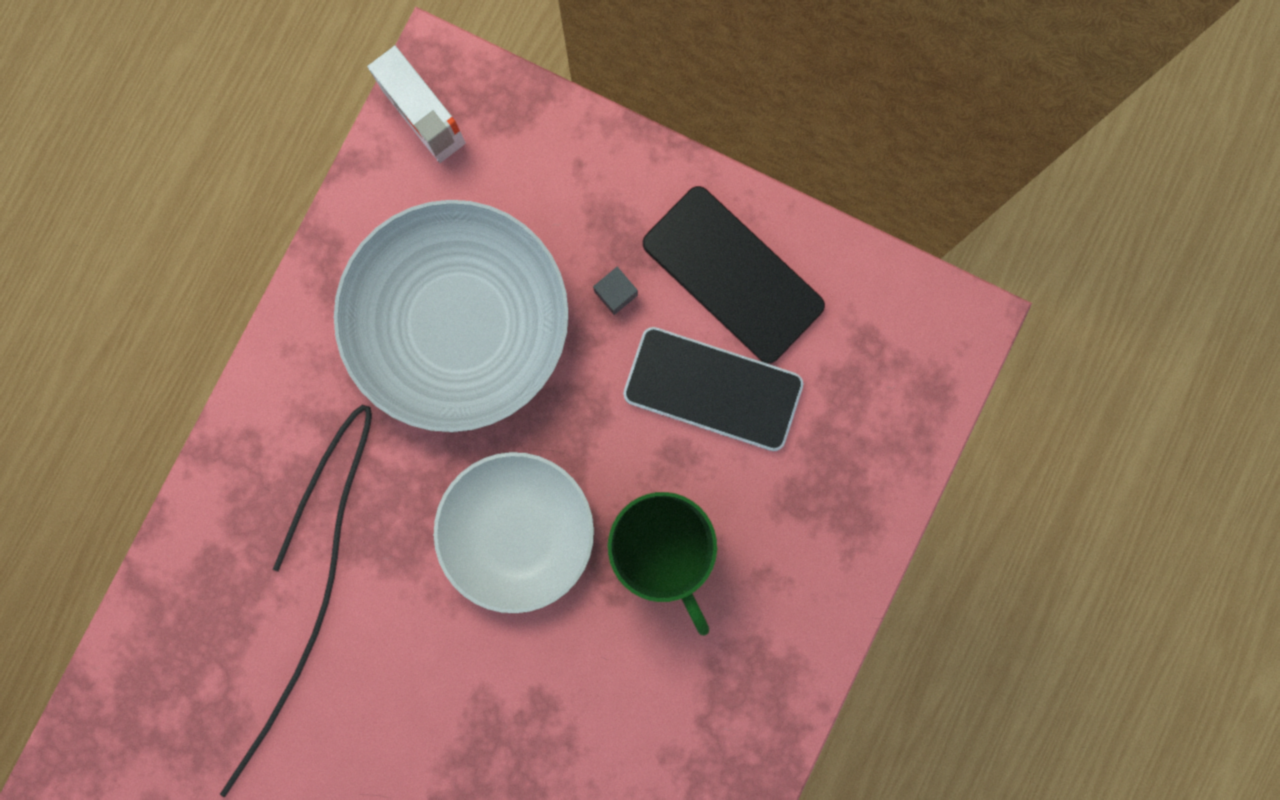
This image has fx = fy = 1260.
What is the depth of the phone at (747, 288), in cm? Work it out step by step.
Physical size ≈ 15.4 cm
Edges: (667, 212), (799, 336)
Size in the image = √((799 - 667)² + (336 - 212)²) = 181 px
Distance from the camera = focal length · physical size / size in the image = 1260 · 15.4 / 181 = 107.2 cm
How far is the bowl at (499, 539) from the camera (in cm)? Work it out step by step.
Physical size ≈ 13.0 cm
Edges: (442, 568), (584, 497)
Size in the image = √((584 - 442)² + (568 - 497)²) = 159 px
Distance from the camera = focal length · physical size / size in the image = 1260 · 13.0 / 159 = 103.0 cm
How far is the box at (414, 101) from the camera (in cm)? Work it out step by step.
Physical size ≈ 9.6 cm
Edges: (380, 57), (454, 151)
Size in the image = √((454 - 380)² + (151 - 57)²) = 120 px
Distance from the camera = focal length · physical size / size in the image = 1260 · 9.6 / 120 = 100.8 cm
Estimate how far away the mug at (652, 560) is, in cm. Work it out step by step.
Physical size ≈ 9.0 cm
Edges: (609, 556), (713, 566)
Size in the image = √((713 - 609)² + (566 - 556)²) = 104 px
Distance from the camera = focal length · physical size / size in the image = 1260 · 9.0 / 104 = 109.0 cm
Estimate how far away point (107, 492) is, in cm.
191.9
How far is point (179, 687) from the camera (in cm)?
104.8
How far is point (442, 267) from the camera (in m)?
1.075
